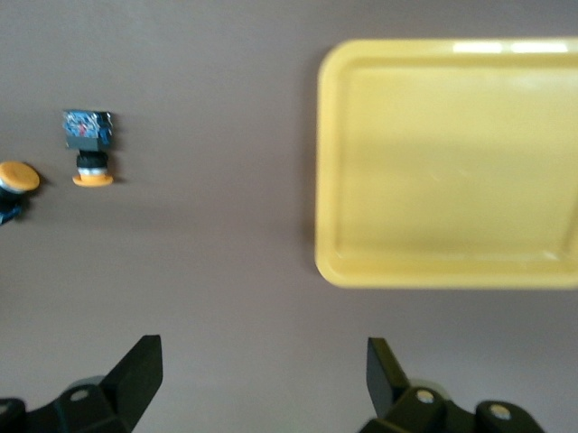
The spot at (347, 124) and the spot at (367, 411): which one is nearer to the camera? the spot at (347, 124)
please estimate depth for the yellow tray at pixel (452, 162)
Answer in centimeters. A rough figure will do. approx. 39 cm
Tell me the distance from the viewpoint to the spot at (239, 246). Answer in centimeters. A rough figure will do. approx. 43 cm
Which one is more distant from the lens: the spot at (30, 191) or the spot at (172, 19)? the spot at (30, 191)
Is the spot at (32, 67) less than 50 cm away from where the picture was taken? yes
